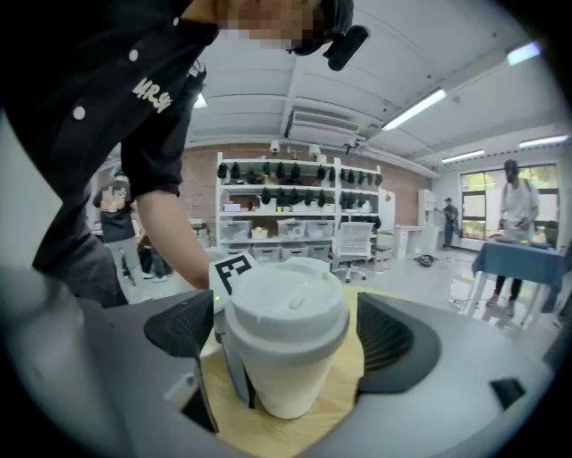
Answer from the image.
[request] Distance of the spot at pixel column 272, row 118 from the lens? No need to be exact. Use a full sentence.
[reply] From the viewpoint of this photo, the spot at pixel column 272, row 118 is 2.3 m away.
[request] For this image, determine the depth of the spot at pixel column 271, row 241. No need to be exact. Use a full sentence.
[reply] The spot at pixel column 271, row 241 has a depth from the camera of 2.1 m.
[request] camera to the spot at pixel column 395, row 135 distance pls
No need to be exact. Use a full sentence.
[reply] The depth of the spot at pixel column 395, row 135 is 2.3 m.
[request] Can you measure the spot at pixel column 258, row 189 to the spot at pixel column 395, row 135? No need to be exact. Use a full sentence.
[reply] From the spot at pixel column 258, row 189 to the spot at pixel column 395, row 135 it is 3.4 m.
[request] Where along the depth axis is the spot at pixel column 258, row 189, counting from the camera? No need to be exact. Use a full sentence.
[reply] Judging by eye, the spot at pixel column 258, row 189 is 2.2 m from the camera.
[request] Give me the range from the camera to the spot at pixel column 214, row 180. No need to be exact. Use a full sentence.
[reply] The spot at pixel column 214, row 180 lies at roughly 2.6 m from the camera.
